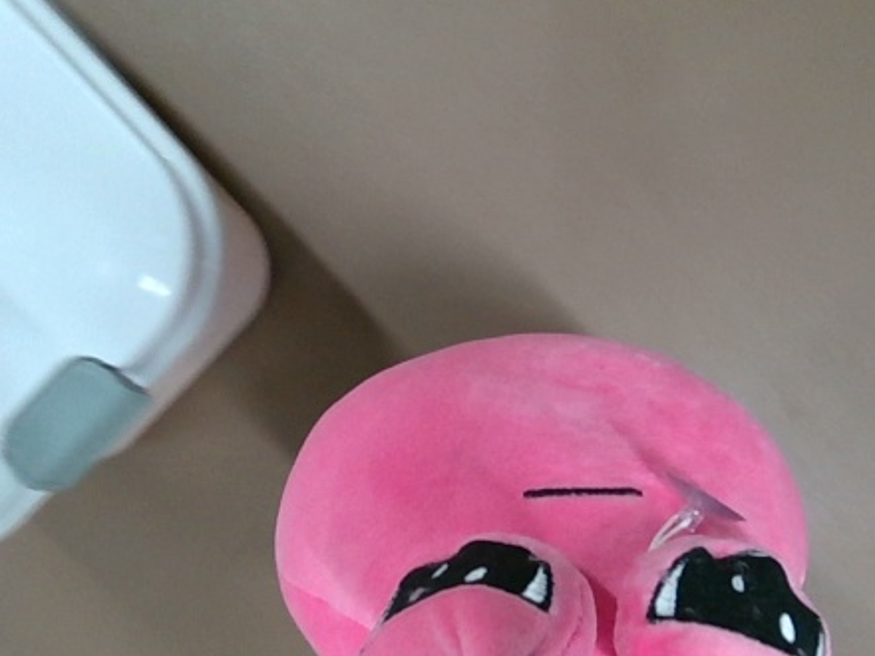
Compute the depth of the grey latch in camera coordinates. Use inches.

Approx. 14 inches.

